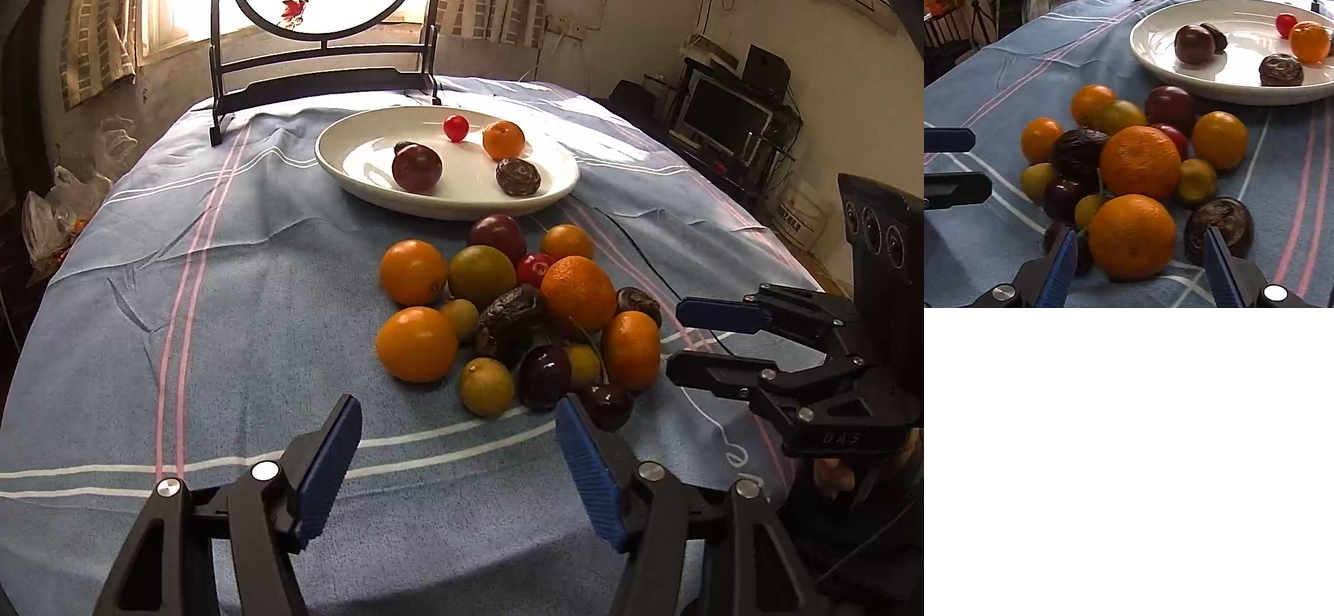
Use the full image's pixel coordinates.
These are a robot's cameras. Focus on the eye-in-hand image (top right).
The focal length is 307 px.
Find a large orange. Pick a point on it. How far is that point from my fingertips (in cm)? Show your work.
Where the fingertips would meet: pixel (1143, 241), depth ~ 12.9 cm
Large orange: pixel (1132, 236), depth ~ 13.3 cm
Ahead = object depth - fingertip depth = 13.3 - 12.9 = 0.4 cm
Right of the fingertips ~ -0.5 cm
Down from the fingertips ~ -0.1 cm
Total distance = sqrt(ahead**2 + right**2 + down**2) = sqrt(0.4**2 + (-0.5)**2 + (-0.1)**2) = 0.6 cm
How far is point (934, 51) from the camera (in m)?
2.703
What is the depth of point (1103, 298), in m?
0.141
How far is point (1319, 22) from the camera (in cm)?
31.8
